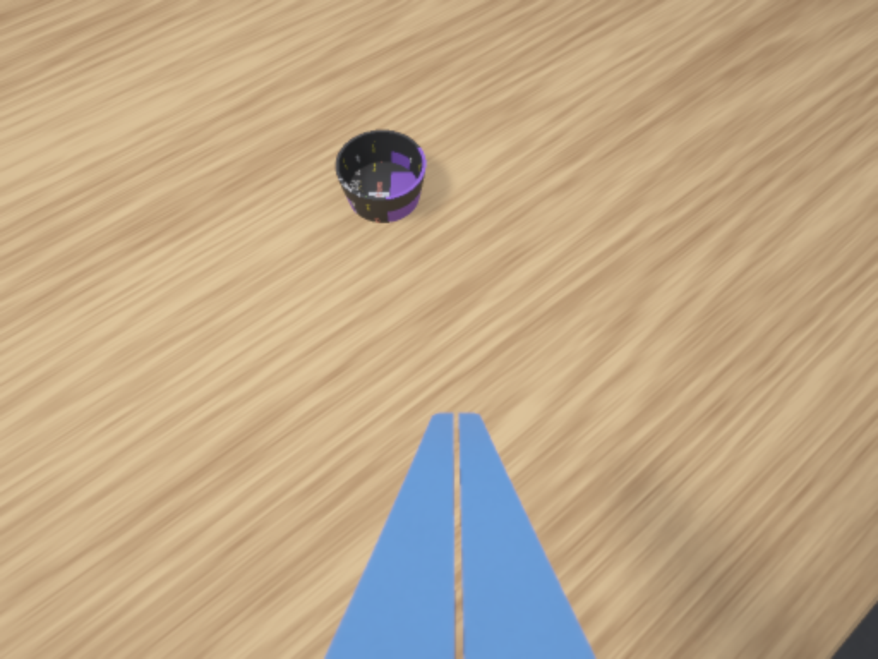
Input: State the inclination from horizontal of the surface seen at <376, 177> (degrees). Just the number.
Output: 0
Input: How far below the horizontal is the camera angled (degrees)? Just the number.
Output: 64
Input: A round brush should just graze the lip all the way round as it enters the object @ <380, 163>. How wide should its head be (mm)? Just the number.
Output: 34
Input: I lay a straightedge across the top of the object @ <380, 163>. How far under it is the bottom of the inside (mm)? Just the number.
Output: 15
